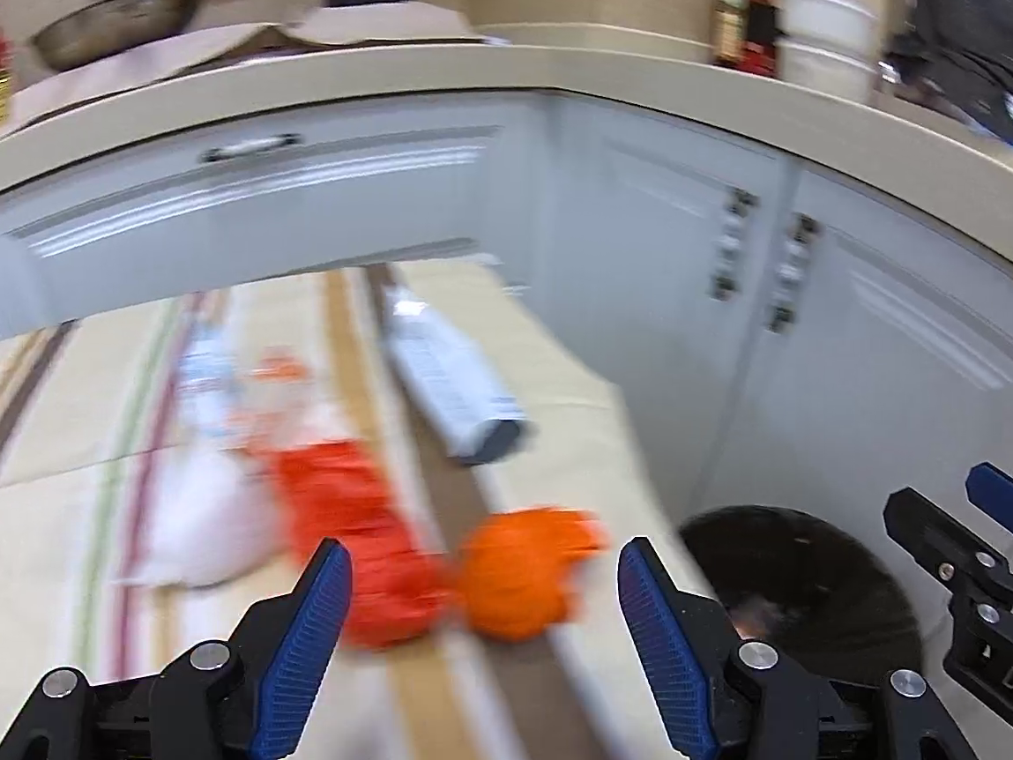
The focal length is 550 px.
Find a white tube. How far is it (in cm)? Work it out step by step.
Pixel: (452, 388)
Opposite edges: (411, 395), (481, 351)
Size in the image = √((481 - 411)² + (395 - 351)²) = 83 px
Physical size ≈ 4.1 cm
Distance from the camera = focal length · physical size / size in the image = 550 · 4.1 / 83 = 27.2 cm
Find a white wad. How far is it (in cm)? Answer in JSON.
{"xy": [204, 519], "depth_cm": 17.7}
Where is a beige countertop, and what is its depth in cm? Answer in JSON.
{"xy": [573, 78], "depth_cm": 59.4}
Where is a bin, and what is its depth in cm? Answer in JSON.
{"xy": [800, 580], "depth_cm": 45.1}
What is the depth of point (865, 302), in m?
0.372
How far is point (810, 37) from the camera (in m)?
0.587
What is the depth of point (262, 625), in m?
0.083
